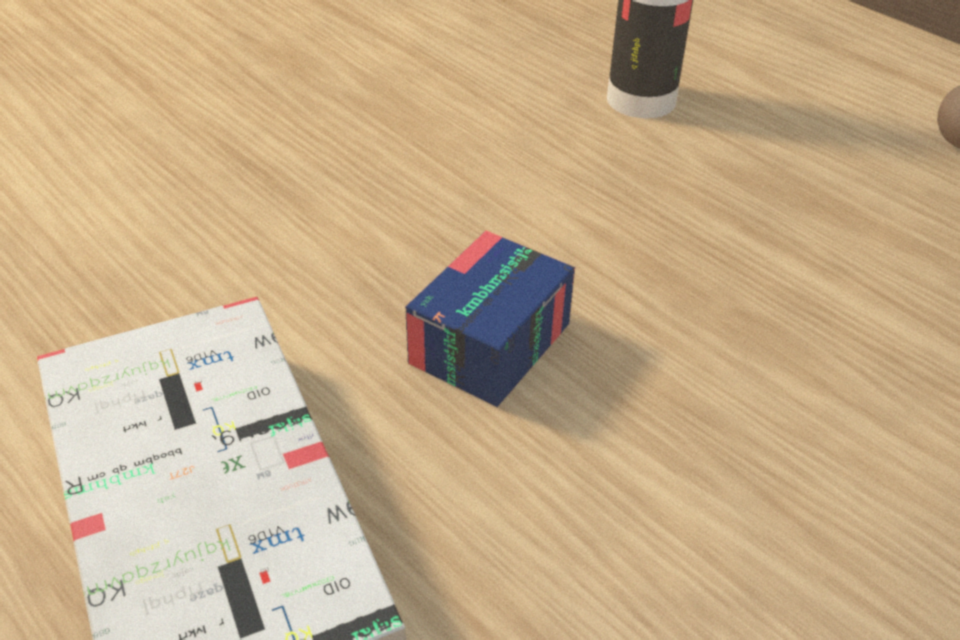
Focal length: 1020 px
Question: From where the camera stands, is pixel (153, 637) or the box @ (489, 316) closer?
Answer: pixel (153, 637)

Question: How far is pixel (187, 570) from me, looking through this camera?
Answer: 35.2 centimeters

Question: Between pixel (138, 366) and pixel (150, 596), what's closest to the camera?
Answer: pixel (150, 596)

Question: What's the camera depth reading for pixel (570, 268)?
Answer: 47.1 centimeters

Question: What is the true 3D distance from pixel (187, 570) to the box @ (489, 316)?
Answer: 16.7 centimeters

